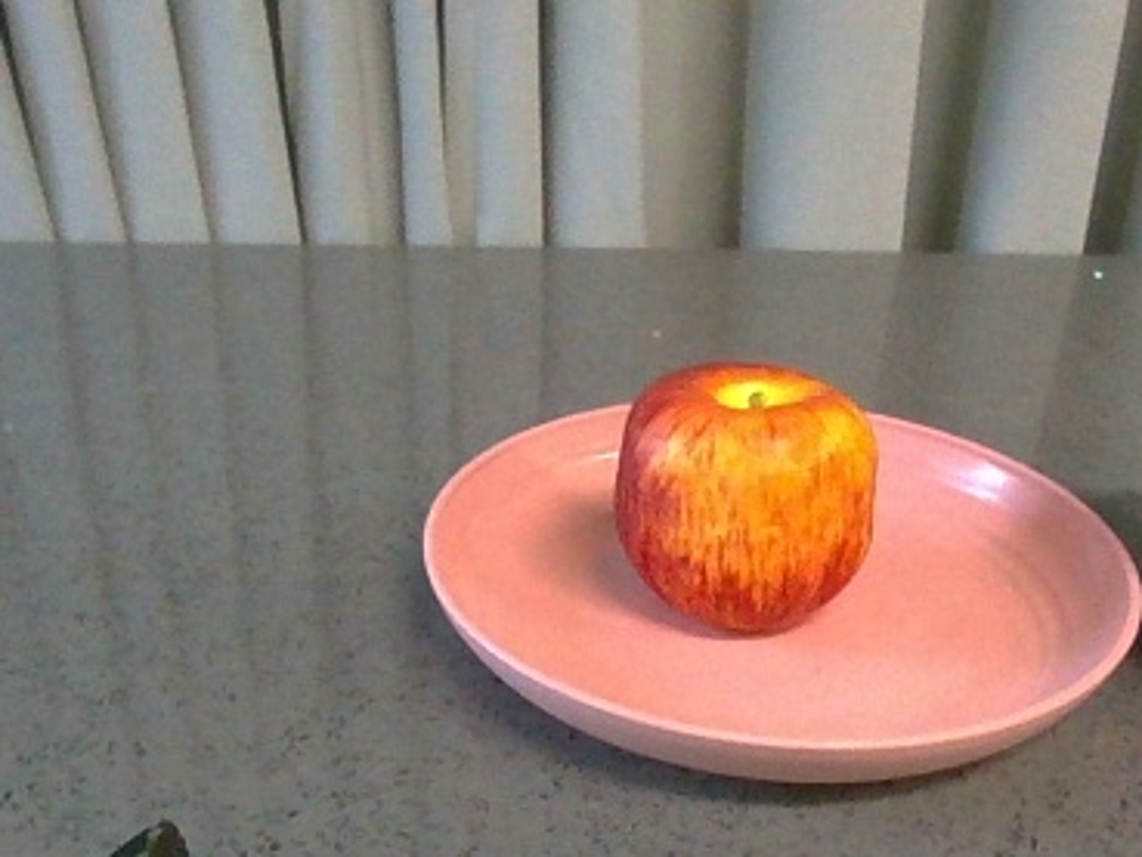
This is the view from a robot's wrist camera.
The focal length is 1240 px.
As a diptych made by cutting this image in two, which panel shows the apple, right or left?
right
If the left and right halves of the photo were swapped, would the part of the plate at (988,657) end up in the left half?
yes
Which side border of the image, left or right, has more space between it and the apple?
left
